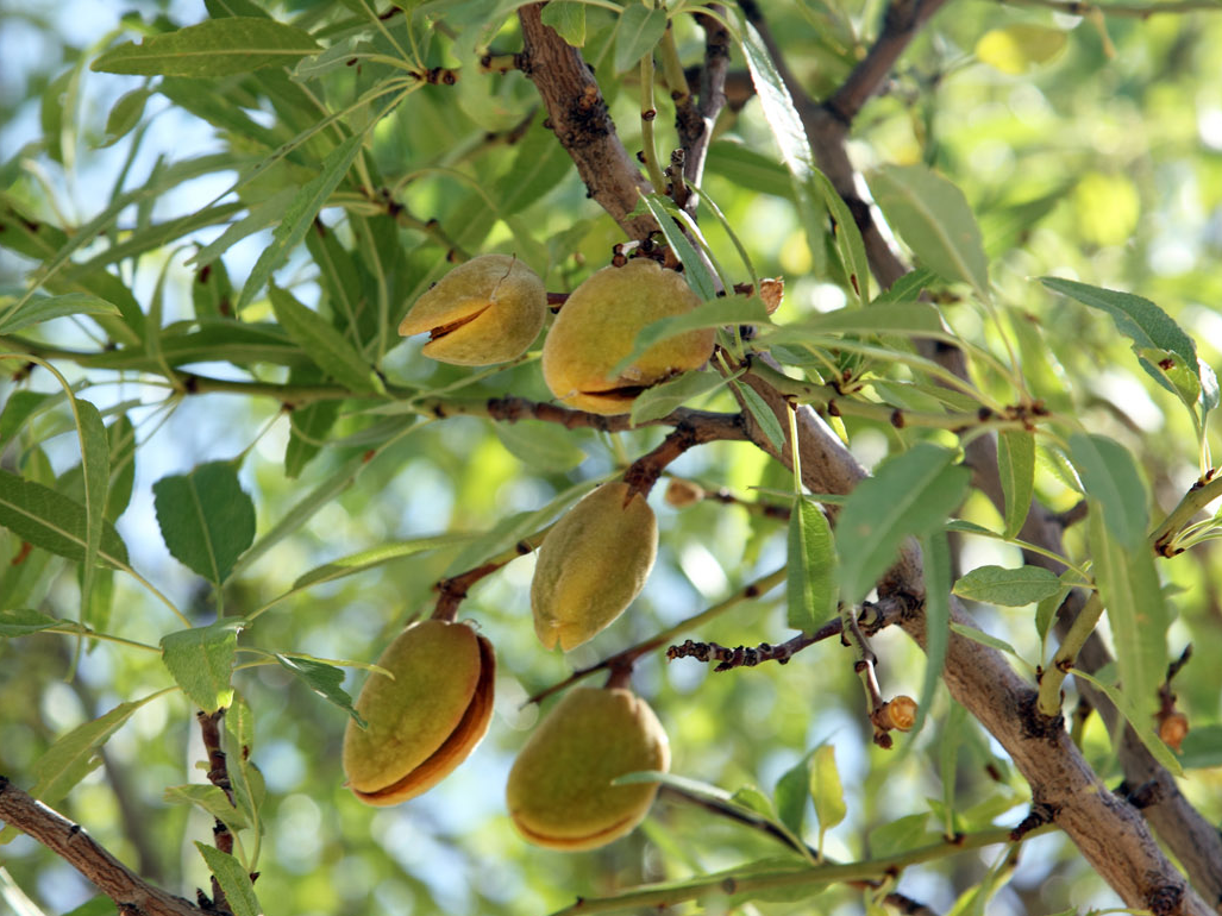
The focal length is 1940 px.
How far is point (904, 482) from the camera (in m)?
0.26
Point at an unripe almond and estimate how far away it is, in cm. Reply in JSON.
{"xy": [420, 710], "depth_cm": 37.6}
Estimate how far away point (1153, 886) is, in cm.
35.8
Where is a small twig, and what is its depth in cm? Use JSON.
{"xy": [665, 635], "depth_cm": 40.6}
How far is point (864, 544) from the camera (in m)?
0.26
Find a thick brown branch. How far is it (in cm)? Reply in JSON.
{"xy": [584, 124], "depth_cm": 34.2}
